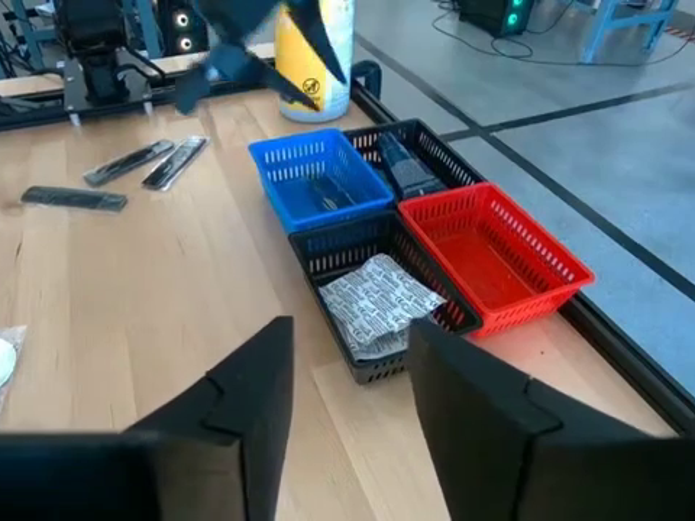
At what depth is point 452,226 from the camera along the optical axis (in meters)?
0.509

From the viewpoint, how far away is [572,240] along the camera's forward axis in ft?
5.896

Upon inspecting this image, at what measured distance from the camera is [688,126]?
248.2 cm

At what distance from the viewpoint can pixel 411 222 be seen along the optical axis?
0.448 meters

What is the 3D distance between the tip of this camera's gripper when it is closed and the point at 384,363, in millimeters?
267

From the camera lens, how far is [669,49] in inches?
127.73

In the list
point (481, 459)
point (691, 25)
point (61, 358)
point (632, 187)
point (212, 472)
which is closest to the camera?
point (212, 472)

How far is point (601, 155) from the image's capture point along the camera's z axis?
88.59 inches

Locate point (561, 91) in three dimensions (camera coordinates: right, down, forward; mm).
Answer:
(1194, -948, 2723)

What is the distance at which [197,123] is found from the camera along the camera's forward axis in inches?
26.61

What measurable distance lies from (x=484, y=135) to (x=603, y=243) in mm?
816

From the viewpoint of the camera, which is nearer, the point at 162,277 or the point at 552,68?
the point at 162,277

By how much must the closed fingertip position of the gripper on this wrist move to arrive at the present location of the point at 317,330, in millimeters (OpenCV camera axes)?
(-29, 45, 312)

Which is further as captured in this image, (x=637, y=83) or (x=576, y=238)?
(x=637, y=83)

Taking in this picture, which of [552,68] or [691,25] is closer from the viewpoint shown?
[552,68]

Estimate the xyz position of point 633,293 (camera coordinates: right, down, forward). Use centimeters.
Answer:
(94.1, 10.8, 162.0)

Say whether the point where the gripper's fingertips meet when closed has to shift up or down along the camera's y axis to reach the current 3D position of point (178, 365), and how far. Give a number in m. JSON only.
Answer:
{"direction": "down", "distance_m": 0.070}

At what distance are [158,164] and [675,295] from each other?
1.696 m

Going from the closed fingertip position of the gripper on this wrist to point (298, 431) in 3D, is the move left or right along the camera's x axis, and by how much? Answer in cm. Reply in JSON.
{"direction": "left", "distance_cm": 3.9}

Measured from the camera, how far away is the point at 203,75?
340 mm

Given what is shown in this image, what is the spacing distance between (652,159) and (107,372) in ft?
8.222

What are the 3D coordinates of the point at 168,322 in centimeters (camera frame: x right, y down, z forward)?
(-16.4, 5.6, 41.7)

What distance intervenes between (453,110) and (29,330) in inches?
95.56

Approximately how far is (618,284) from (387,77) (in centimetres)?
177.3

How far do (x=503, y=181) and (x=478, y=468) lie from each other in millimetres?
2118

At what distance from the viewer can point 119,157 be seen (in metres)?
0.604

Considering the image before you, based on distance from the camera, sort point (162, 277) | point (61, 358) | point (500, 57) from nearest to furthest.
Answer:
point (61, 358) < point (162, 277) < point (500, 57)
